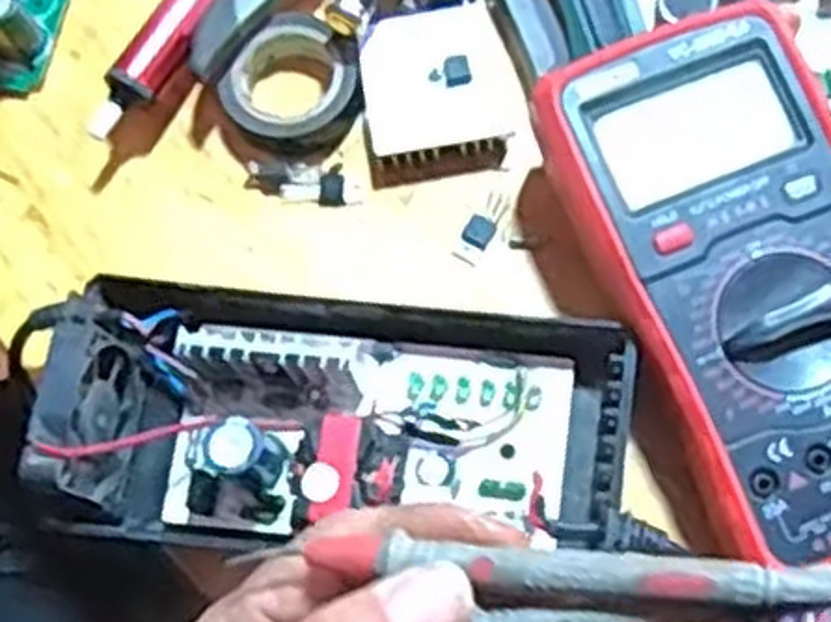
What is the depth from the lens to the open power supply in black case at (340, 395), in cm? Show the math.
Edges: (8, 367), (631, 432)
Real size across the view: about 19.7 cm
Size in the image = sqrt((631 - 8)^2 + (432 - 367)^2) = 626 px
Focal length: about 1230 px
Depth = focal length * real size / size in the image = 1230 * 19.7 / 626 = 38.7 cm
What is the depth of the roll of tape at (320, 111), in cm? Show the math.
Edges: (214, 88), (361, 88)
Real size across the view: about 5.4 cm
Size in the image = 361 - 214 = 147 px
Depth = focal length * real size / size in the image = 1230 * 5.4 / 147 = 45.2 cm
